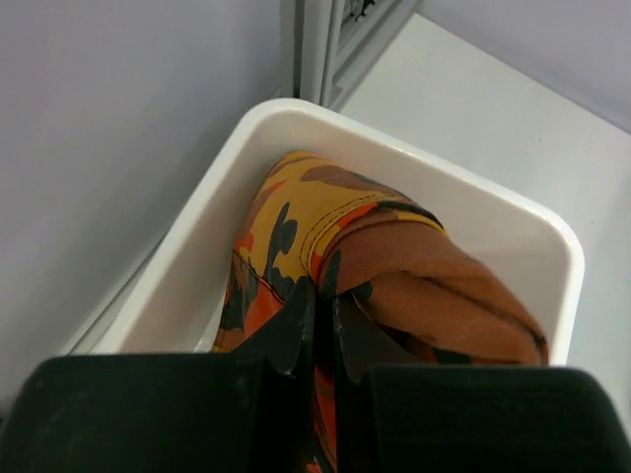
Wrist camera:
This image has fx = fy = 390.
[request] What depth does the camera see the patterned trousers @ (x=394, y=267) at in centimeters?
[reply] ~12.1 cm
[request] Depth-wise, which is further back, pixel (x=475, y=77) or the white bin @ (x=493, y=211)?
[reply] pixel (x=475, y=77)
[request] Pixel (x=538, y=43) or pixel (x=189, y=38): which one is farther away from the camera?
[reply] pixel (x=538, y=43)
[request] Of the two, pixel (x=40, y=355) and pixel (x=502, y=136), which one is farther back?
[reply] pixel (x=502, y=136)
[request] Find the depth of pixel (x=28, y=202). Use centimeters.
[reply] ~26.6 cm
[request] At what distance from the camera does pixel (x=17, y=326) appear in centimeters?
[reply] ~32.8 cm
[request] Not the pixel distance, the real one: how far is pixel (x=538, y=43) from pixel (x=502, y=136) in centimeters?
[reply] ~13.9 cm
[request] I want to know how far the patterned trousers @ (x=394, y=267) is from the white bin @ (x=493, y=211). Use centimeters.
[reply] ~22.0 cm
